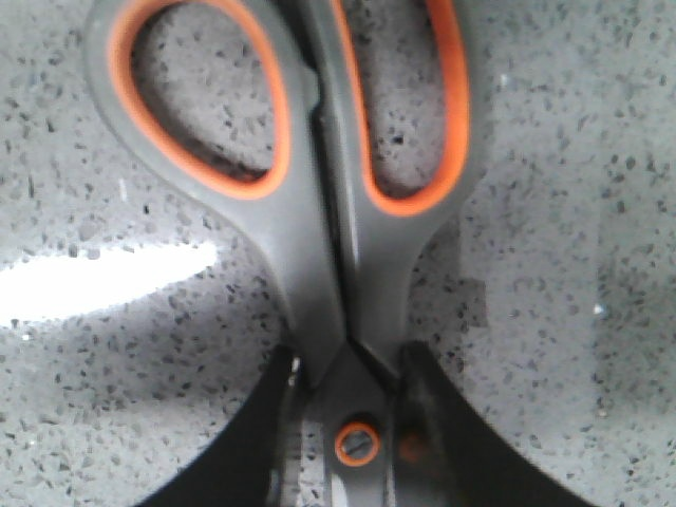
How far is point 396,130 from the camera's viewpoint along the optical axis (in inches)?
4.59

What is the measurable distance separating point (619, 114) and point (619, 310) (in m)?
0.049

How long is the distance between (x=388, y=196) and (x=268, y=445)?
0.061m

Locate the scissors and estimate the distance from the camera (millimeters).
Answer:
(318, 211), 107 millimeters

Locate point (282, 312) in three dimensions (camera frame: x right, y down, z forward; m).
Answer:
(-0.013, 0.015, 0.113)

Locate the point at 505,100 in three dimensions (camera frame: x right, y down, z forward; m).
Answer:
(0.038, -0.033, 0.120)

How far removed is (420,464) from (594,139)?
9.3 centimetres

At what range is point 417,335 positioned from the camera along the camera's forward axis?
128mm

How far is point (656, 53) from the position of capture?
123 mm

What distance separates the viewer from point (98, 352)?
0.389 feet

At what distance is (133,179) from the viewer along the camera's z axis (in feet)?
0.368

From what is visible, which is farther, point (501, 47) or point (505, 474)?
point (501, 47)

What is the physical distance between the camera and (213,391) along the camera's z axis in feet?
0.406

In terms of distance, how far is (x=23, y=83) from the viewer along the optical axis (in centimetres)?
10.6

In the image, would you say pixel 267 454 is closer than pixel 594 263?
Yes

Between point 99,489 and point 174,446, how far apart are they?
2.0 centimetres

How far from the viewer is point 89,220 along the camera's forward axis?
0.113 m

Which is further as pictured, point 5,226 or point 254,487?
point 5,226
